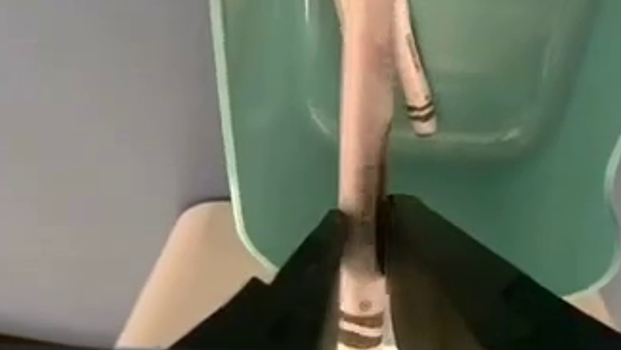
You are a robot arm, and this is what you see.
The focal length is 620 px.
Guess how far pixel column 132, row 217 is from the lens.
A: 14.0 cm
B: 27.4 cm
B
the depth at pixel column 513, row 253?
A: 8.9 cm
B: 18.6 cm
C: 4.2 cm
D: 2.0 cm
B
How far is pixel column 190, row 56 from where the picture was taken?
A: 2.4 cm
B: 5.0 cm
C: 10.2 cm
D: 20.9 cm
D
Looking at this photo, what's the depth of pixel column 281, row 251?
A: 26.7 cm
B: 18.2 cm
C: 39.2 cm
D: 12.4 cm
B
